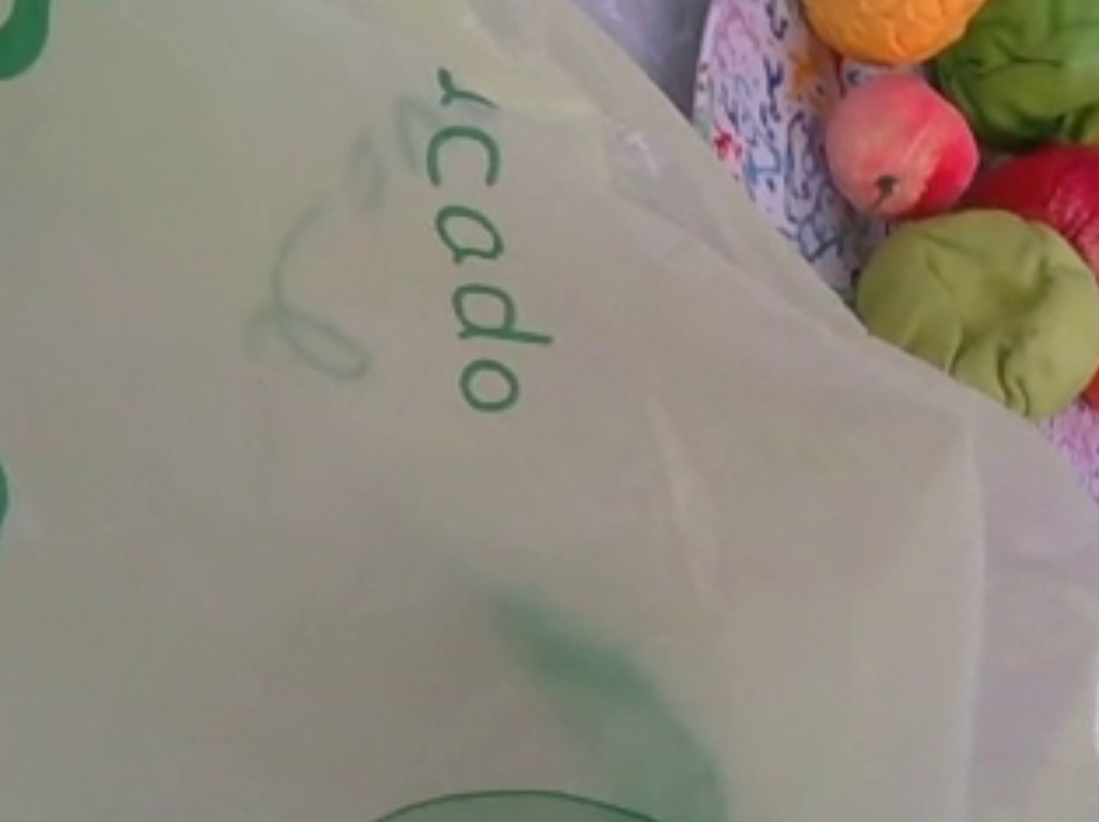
Input: If a tool must reach the green fruit at pixel x=1062, y=47 from the side not facing the red apple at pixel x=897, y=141, is that right or left, from the camera's view?
Output: Right
Input: Which would be the incorrect pick if the instruction was 'take the one on the right in this view', the green fruit at pixel x=1062, y=47 or the red apple?
Output: The red apple
Input: For a person standing where the camera is and facing the same way, which hand, right or left, is nearer to the speckled plate at pixel x=764, y=82?
Output: Right
